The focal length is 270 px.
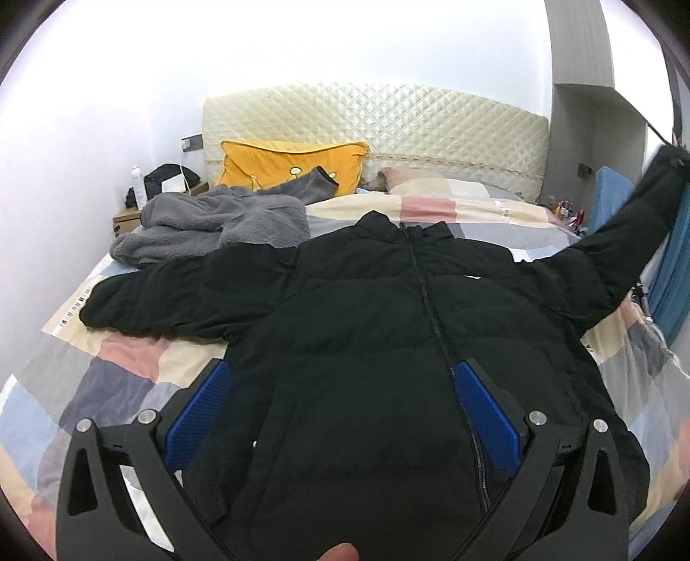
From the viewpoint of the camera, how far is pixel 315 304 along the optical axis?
1.274 feet

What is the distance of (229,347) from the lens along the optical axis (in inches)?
13.37

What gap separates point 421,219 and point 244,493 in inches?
28.90

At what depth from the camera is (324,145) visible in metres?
0.986

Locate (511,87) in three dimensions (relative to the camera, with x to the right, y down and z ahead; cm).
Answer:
(84.3, -98.2, 83.5)

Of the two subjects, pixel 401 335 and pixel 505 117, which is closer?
pixel 401 335

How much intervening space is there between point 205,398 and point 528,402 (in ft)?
0.912

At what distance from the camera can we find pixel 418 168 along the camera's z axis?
1060 millimetres

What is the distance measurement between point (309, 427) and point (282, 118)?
1.177 metres

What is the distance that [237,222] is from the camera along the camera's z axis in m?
0.566

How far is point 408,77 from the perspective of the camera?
0.901 meters

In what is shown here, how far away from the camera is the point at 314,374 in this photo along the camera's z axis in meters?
0.284

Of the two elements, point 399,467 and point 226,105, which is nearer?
point 399,467

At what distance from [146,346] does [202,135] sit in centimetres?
125.2

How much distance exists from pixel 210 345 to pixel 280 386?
15.3 centimetres

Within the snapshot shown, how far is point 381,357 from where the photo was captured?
29.1 cm

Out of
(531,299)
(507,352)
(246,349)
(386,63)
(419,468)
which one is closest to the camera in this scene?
(419,468)

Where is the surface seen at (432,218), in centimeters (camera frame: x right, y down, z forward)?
(26.4, -19.4, 72.3)

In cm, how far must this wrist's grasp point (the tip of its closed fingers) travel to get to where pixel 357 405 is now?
13.5

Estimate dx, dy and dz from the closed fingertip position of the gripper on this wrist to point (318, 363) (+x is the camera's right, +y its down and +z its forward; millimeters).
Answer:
(-27, 56, 168)

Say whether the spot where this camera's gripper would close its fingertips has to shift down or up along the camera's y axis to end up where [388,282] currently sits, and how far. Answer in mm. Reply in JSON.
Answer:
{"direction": "up", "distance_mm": 39}

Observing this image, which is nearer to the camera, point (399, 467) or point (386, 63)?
point (399, 467)

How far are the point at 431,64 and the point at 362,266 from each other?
1.115 m

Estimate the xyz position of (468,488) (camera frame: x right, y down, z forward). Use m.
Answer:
(0.099, 0.158, 0.143)

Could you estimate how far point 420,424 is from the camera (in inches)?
8.03

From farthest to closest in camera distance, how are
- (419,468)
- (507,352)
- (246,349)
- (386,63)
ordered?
(386,63) > (246,349) > (507,352) > (419,468)

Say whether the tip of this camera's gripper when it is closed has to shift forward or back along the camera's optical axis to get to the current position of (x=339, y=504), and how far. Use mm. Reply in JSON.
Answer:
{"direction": "forward", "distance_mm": 21}
